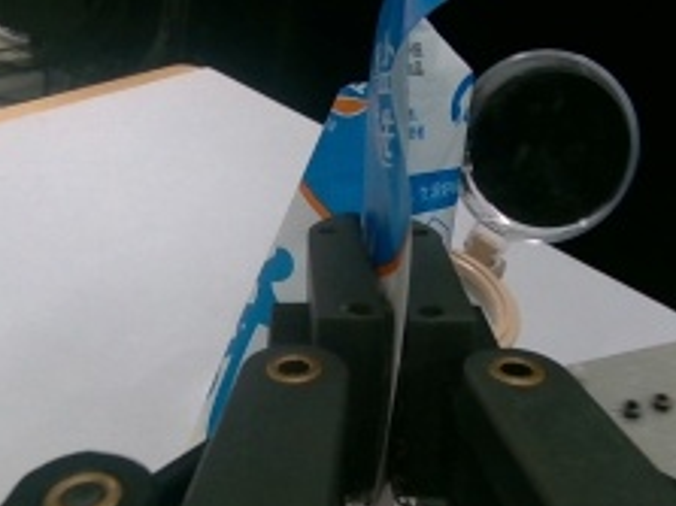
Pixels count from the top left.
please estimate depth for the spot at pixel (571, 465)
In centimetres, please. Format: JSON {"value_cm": 6.1}
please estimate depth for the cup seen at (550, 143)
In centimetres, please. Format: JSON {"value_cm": 29.2}
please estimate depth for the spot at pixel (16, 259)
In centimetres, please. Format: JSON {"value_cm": 35.8}
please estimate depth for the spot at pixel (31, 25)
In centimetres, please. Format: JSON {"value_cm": 180.3}
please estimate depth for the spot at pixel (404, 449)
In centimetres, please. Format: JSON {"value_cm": 8.8}
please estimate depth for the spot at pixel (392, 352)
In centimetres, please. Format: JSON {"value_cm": 8.8}
